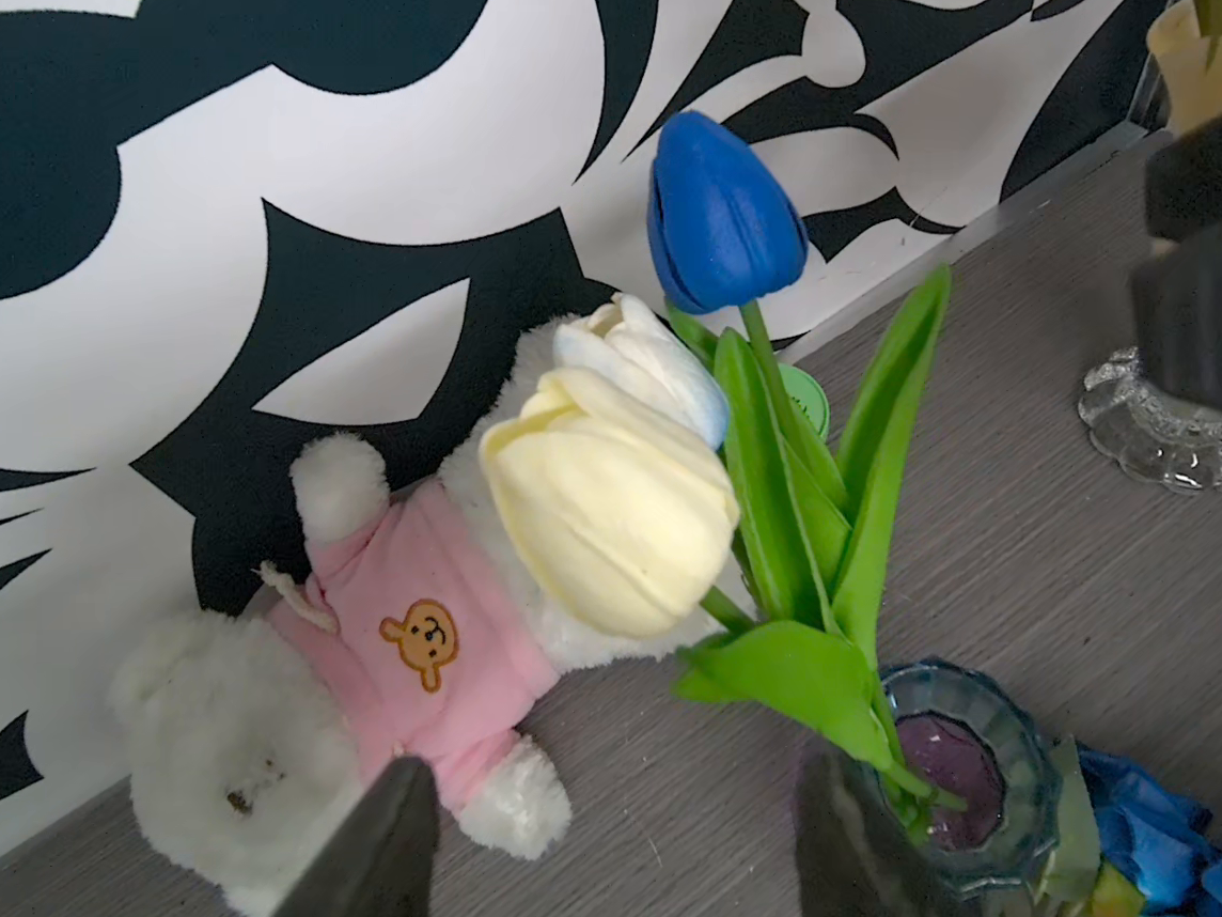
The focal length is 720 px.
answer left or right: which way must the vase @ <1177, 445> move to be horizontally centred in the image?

Left

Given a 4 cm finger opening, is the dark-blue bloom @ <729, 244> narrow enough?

Yes

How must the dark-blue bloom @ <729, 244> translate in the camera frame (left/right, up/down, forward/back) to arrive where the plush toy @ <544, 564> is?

3.5 cm to the left, then 5.4 cm down, then 3.0 cm back

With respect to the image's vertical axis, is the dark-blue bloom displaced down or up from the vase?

Up

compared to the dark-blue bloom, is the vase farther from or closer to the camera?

Farther

